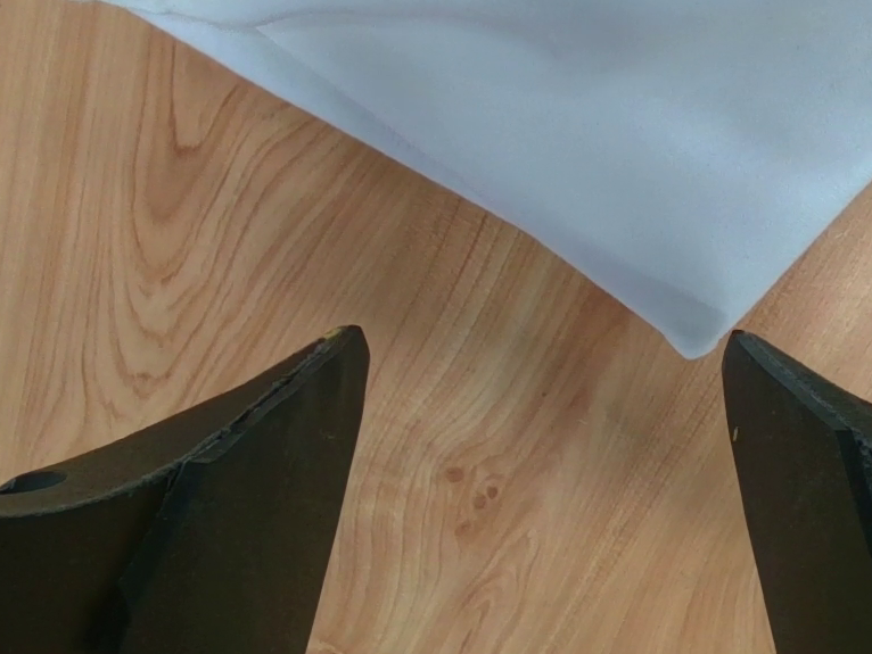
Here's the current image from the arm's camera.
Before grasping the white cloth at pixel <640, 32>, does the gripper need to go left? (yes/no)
No.
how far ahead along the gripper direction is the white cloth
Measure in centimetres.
Roughly 3.8cm ahead of the tips.
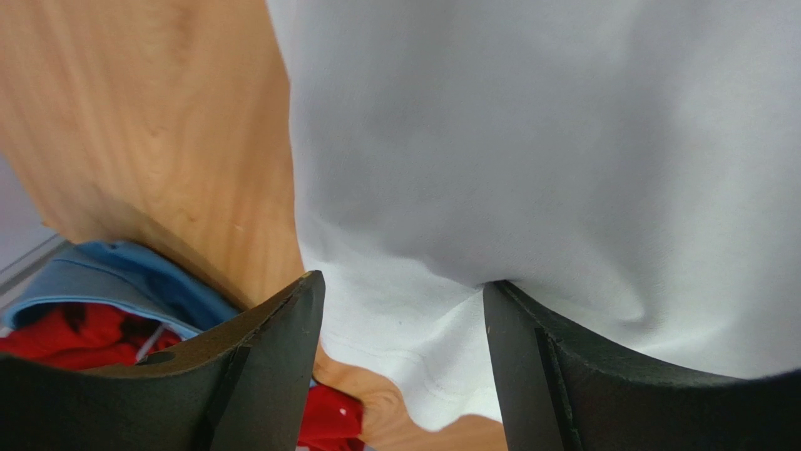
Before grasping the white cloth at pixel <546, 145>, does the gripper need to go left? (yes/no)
No.
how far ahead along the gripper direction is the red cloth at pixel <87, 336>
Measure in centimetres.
Roughly 2.6cm ahead of the tips.
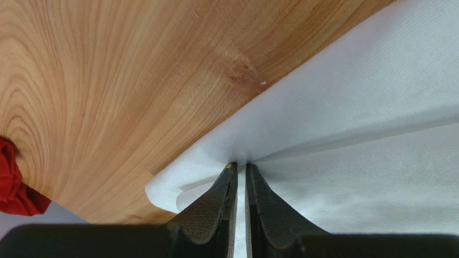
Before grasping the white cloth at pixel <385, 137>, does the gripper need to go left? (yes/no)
No.
